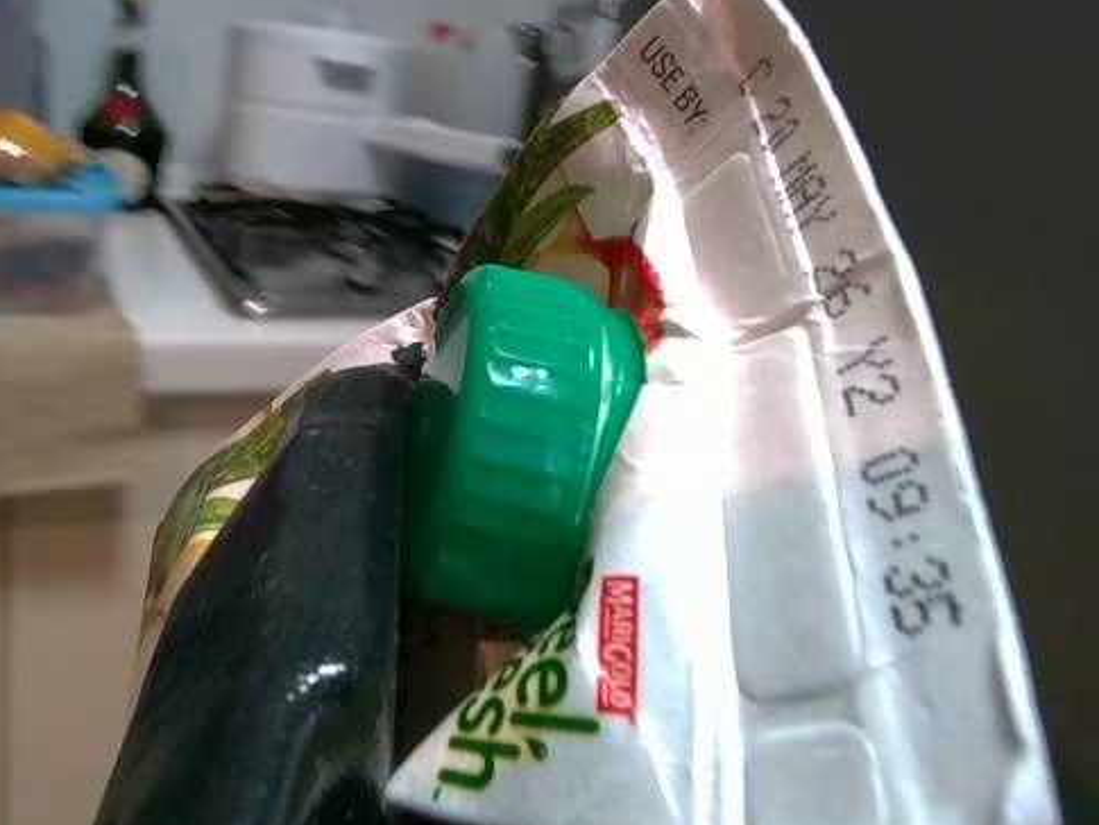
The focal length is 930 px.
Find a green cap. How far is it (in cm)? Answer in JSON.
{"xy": [535, 370], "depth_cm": 6.9}
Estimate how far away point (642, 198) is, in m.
0.084
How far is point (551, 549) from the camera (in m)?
0.066
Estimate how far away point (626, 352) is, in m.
0.073
